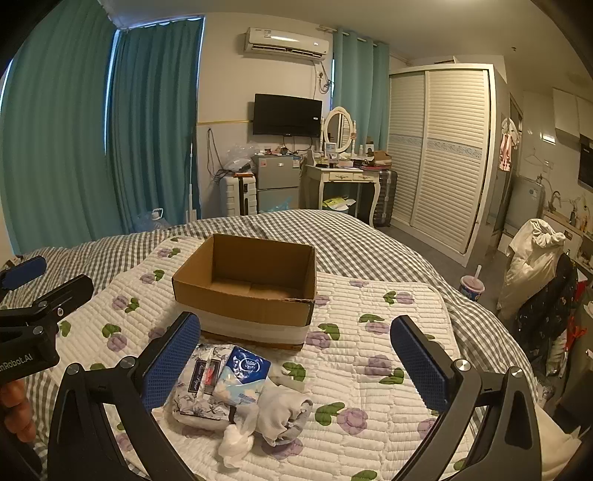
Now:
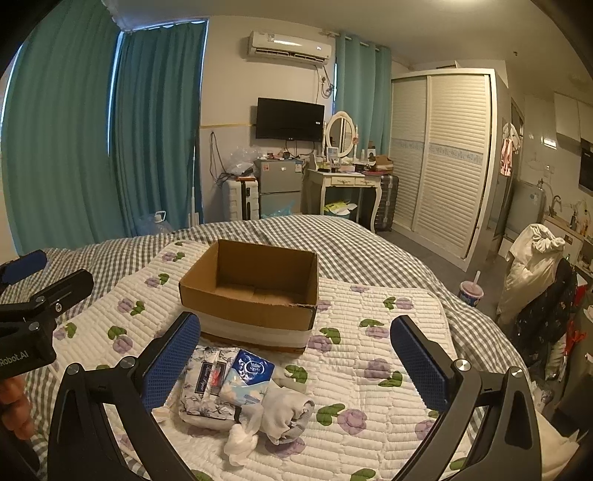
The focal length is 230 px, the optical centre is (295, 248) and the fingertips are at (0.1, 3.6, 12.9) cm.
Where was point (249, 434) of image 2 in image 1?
[244, 435]
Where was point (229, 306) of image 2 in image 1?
[224, 302]
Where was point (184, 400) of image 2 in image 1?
[177, 399]
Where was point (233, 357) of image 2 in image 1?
[228, 355]
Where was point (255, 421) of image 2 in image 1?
[251, 421]
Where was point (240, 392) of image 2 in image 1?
[234, 391]
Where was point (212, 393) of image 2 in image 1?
[205, 392]
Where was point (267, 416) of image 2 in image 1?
[262, 416]
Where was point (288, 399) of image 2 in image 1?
[284, 399]
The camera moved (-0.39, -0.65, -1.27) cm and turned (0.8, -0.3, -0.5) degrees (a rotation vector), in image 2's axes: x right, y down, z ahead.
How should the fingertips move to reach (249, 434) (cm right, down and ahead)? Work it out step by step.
In image 1: (244, 435)
Lens distortion: too large to triangulate
Estimated depth ≈ 19.3 cm
Right of the camera ≈ -5.3 cm
Down from the camera ≈ 21.2 cm
Offset = (right, down, depth) - fingertips = (-5.3, 21.2, 19.3) - (0.1, 3.6, 12.9) = (-5.4, 17.6, 6.4) cm
If I closed now, would that point be between the fingertips? no
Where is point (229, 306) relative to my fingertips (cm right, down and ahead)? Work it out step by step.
In image 1: (224, 302)
Lens distortion: small
Without the rotation = (224, 302) rotated by (-0.8, 0.3, 0.5) degrees = (225, 305)
Disparity in x = 225 - 229 = -4 px, too small to triangulate
Estimated depth ≈ 31.6 cm
Right of the camera ≈ -9.7 cm
Down from the camera ≈ 8.5 cm
Offset = (right, down, depth) - fingertips = (-9.7, 8.5, 31.6) - (0.1, 3.6, 12.9) = (-9.8, 4.9, 18.7) cm
If I closed now, would that point be between the fingertips? no
